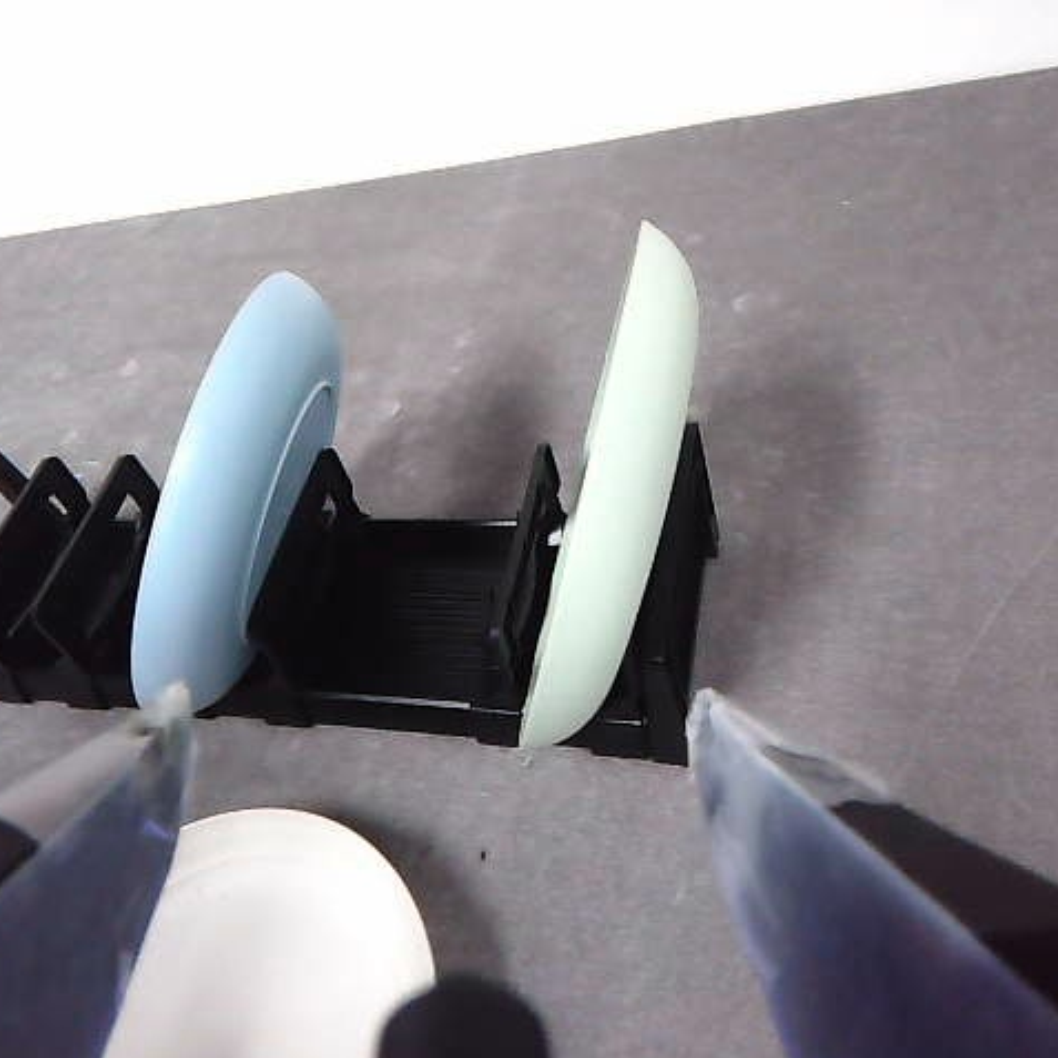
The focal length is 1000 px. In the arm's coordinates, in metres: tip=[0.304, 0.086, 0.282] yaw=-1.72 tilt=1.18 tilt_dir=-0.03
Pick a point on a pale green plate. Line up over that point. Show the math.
Pale green plate: pixel (611, 491)
Where the gripper would land: below the image
Offset right in the image ≈ 0.025 m
Offset up in the image ≈ 0.134 m
Image right, in the arm's axes = (cos(yaw), sin(yaw)) = (cos(-1.72), sin(-1.72)) = (-0.149, -0.989)
Image up, in the arm's axes = (-sin(yaw), cos(yaw)) = (0.989, -0.149)
Move = offset right × image right + offset up × image up = 0.025 × (-0.149, -0.989) + 0.134 × (0.989, -0.149) = (0.129, -0.045) m
Goal = tip + move = (0.304, 0.086) + (0.129, -0.045) = (0.433, 0.041) m
Length of the move = √(0.129² + (-0.045)²) = 0.137 m
Lined up to begin with (within 0.02 m)? 0.137 ≥ 0.02, so no
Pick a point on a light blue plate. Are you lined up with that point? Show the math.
Light blue plate: pixel (231, 486)
Where the gripper would land: below the image
Offset right in the image ≈ -0.106 m
Offset up in the image ≈ 0.185 m
Image right, in the arm's axes = (cos(yaw), sin(yaw)) = (cos(-1.72), sin(-1.72)) = (-0.149, -0.989)
Image up, in the arm's axes = (-sin(yaw), cos(yaw)) = (0.989, -0.149)
Move = offset right × image right + offset up × image up = -0.106 × (-0.149, -0.989) + 0.185 × (0.989, -0.149) = (0.199, 0.077) m
Goal = tip + move = (0.304, 0.086) + (0.199, 0.077) = (0.503, 0.163) m
Length of the move = √(0.199² + 0.077²) = 0.213 m
Lined up (within 0.02 m)? 0.213 ≥ 0.02, so no
